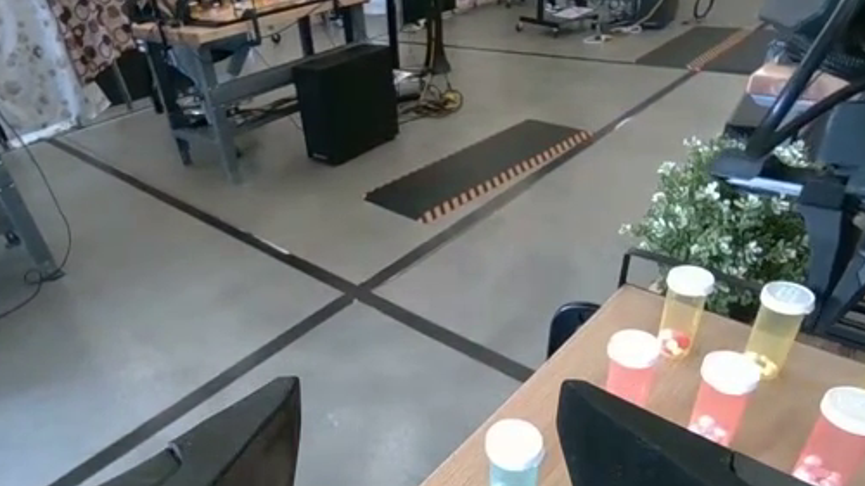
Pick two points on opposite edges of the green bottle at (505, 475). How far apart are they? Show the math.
Actual size ≈ 2.3 cm
Edge pixels: (488, 475), (537, 475)
Apparent size = 537 − 488 = 49 px
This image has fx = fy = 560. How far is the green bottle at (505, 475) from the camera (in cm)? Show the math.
Depth = focal length × actual size ÷ apparent size = 560 × 2.3 ÷ 49 = 26.3 cm
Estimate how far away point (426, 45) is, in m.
4.626
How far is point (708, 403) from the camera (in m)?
0.322
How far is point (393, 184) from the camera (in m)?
3.035
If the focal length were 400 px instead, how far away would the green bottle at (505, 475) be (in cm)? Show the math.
Depth = focal length × actual size ÷ apparent size = 400 × 2.3 ÷ 49 = 18.8 cm
